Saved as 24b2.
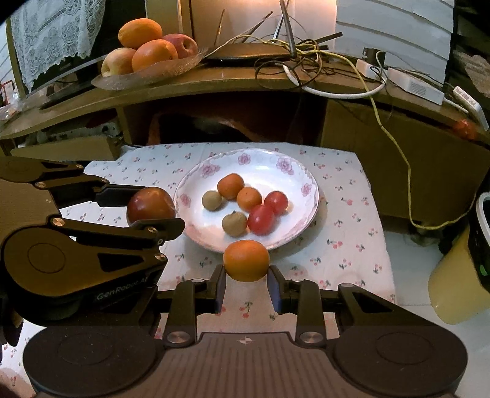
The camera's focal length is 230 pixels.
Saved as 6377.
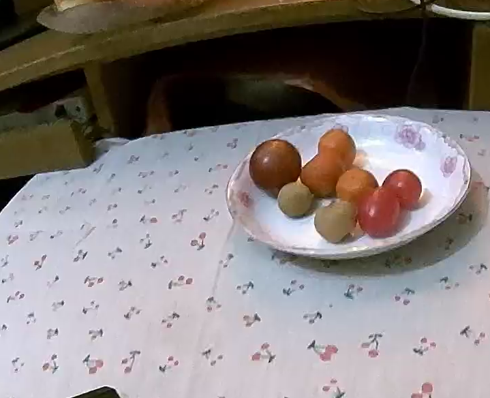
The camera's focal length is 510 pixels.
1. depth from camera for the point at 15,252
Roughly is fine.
Roughly 18 inches
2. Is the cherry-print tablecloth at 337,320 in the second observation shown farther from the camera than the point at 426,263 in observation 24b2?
No
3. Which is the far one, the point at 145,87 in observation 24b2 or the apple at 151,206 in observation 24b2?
The point at 145,87 in observation 24b2
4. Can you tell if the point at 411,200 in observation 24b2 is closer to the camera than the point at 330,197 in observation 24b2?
No
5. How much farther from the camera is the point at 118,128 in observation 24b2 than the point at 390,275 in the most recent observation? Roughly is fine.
4 inches
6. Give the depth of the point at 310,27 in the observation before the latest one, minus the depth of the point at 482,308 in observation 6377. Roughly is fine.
8 inches
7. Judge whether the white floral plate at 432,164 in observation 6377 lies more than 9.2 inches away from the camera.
Yes
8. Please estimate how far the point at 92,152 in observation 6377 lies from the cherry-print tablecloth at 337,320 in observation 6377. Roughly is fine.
Roughly 15 inches
